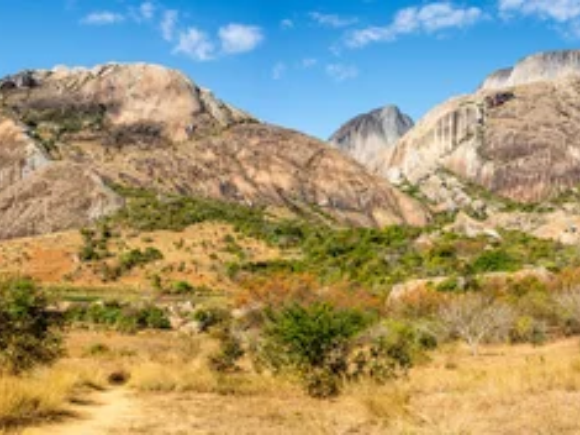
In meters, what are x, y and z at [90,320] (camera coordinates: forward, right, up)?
(61.10, -14.40, -7.60)

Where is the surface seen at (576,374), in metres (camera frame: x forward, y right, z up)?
(12.81, 4.93, -2.72)

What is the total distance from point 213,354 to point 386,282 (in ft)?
152

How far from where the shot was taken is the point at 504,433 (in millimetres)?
8306

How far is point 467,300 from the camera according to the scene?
44360 mm

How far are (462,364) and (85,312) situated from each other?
134 feet

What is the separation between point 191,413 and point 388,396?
3.36 m

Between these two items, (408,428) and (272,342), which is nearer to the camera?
(408,428)

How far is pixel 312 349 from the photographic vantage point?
17681 millimetres

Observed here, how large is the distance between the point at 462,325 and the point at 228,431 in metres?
30.1

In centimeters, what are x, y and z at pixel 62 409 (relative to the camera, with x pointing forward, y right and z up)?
(1236, -329, -285)

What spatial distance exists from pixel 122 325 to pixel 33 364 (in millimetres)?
38642

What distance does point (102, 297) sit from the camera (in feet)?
263

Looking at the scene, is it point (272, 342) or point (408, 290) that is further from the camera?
point (408, 290)

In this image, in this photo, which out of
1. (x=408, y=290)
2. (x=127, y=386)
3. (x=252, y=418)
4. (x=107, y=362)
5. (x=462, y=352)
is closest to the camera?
(x=252, y=418)

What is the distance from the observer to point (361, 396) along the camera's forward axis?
11833 mm

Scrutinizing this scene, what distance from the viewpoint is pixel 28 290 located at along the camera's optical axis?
19.6m

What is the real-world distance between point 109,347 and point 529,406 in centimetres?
3347

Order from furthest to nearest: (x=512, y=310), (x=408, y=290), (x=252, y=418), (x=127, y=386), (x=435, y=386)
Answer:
1. (x=408, y=290)
2. (x=512, y=310)
3. (x=127, y=386)
4. (x=435, y=386)
5. (x=252, y=418)

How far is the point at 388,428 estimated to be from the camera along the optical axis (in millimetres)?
9192

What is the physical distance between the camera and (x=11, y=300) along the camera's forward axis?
61.7 feet

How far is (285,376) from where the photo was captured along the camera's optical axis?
58.2 feet

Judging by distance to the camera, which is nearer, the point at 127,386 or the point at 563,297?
the point at 127,386
